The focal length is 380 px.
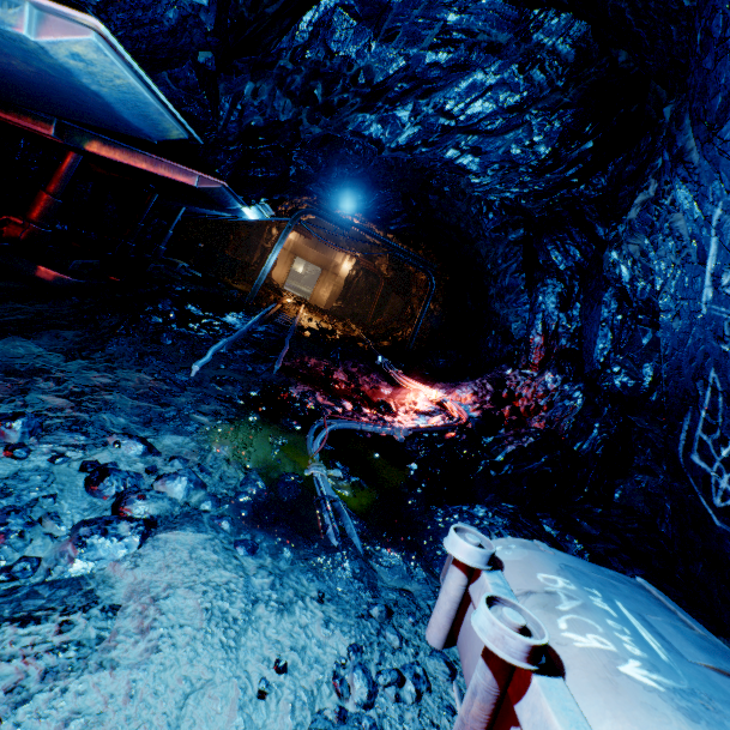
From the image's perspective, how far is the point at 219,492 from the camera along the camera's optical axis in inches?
107

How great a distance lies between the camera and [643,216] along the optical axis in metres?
3.03

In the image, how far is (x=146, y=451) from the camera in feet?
8.73

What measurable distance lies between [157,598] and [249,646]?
0.46m

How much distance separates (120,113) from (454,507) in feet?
14.7

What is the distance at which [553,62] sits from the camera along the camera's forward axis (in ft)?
11.4

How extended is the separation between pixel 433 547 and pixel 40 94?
468 centimetres

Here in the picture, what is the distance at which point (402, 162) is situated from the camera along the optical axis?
24.6ft

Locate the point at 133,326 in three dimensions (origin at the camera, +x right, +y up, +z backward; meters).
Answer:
(-2.97, 0.49, -4.90)

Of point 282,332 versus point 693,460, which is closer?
point 693,460

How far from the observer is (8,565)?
1567 mm

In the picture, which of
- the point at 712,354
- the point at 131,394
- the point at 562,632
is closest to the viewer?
the point at 562,632

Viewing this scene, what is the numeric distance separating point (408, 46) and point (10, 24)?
288cm

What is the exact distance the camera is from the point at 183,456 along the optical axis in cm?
286

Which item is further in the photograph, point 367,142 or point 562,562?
point 367,142

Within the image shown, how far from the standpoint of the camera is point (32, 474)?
206cm

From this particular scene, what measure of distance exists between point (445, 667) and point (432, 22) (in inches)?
188

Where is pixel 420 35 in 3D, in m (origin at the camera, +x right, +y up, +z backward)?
(0.49, 2.93, -3.41)

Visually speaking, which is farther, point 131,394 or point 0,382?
point 131,394

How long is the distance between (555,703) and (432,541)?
2.00m

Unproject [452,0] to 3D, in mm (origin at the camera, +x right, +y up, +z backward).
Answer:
(749, 3127, -3296)

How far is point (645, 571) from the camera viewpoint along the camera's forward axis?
10.1 ft

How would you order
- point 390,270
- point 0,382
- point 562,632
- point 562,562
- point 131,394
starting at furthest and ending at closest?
point 390,270 → point 131,394 → point 0,382 → point 562,562 → point 562,632
